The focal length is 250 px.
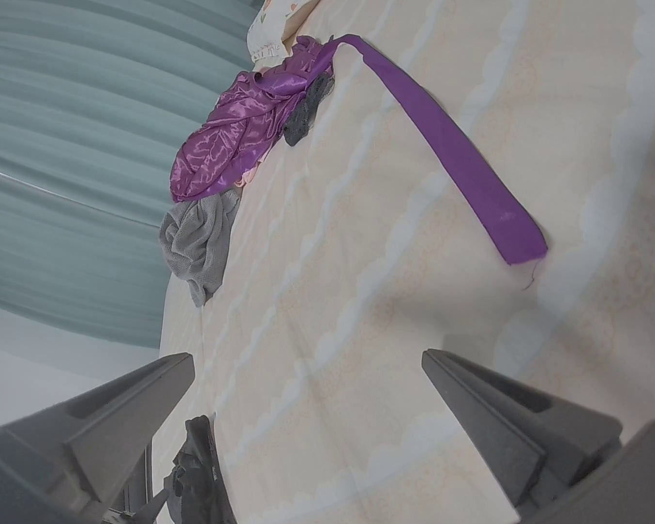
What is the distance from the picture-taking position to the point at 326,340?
161mm

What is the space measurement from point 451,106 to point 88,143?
1831 millimetres

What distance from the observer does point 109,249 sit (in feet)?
4.87

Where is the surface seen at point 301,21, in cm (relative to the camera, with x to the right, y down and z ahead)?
(-4.6, -53.3, 40.7)

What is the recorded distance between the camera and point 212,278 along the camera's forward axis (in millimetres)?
378

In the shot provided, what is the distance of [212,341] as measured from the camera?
0.36 m

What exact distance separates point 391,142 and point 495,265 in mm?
101

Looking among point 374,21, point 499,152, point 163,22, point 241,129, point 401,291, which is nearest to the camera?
point 499,152

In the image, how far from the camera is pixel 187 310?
0.63m

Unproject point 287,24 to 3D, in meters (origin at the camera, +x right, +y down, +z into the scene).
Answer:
(-0.075, -0.508, 0.394)

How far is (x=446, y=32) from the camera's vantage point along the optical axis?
0.392ft

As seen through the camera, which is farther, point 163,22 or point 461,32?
point 163,22

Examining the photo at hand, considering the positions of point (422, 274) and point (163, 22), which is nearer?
point (422, 274)

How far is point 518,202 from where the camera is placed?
3.38 inches

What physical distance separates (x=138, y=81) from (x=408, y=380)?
5.544 feet

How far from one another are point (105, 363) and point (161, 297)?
1.03 m

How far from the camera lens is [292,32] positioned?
417 millimetres

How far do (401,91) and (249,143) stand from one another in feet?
0.94

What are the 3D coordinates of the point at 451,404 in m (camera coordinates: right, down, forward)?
(0.044, 0.050, 0.079)

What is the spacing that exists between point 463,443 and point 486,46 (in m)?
0.19

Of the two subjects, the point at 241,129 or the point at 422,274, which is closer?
the point at 422,274

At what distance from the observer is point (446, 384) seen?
81 millimetres

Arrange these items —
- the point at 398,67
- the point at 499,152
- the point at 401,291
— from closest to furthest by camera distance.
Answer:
the point at 499,152 → the point at 401,291 → the point at 398,67
